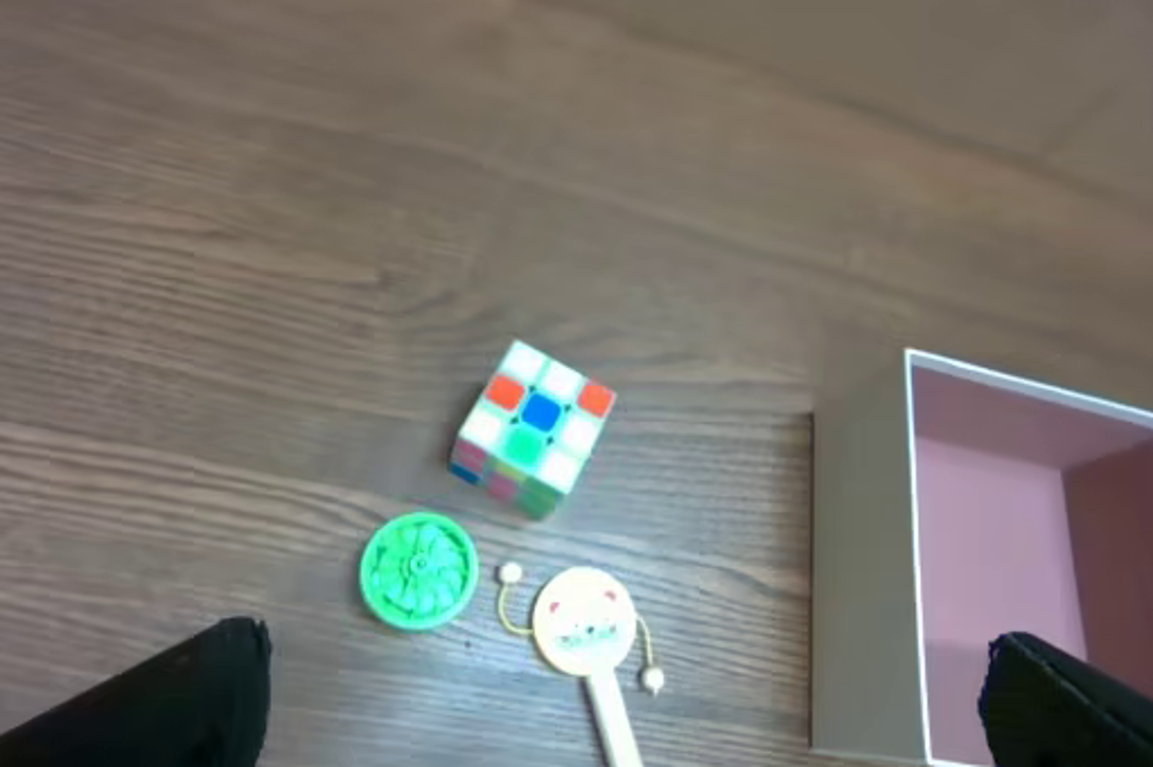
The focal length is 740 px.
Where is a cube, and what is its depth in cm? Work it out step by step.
Position in the image: (533, 425)
Opposite edges: (496, 495), (566, 366)
Size in the image = √((566 − 496)² + (495 − 366)²) = 147 px
True size ≈ 7.2 cm
Distance from the camera = focal length × true size ÷ size in the image = 740 × 7.2 ÷ 147 = 36.2 cm
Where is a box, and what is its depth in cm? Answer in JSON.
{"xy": [1016, 508], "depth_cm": 46.8}
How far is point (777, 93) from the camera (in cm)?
55.0
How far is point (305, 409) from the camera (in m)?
0.360
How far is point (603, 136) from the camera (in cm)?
48.4
